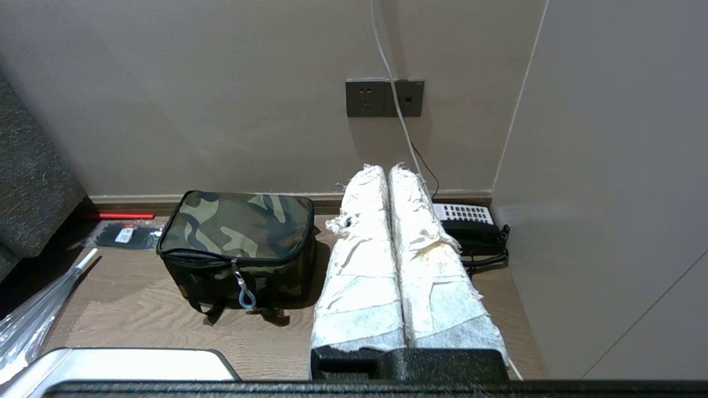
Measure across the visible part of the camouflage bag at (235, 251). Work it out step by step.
Real size ≈ 25.0 cm
Edges: (233, 302), (238, 193)
Size in pixels = √((238 − 233)² + (302 − 193)²) = 109 px
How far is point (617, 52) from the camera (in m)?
0.493
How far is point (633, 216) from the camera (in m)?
0.470
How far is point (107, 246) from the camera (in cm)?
98.6
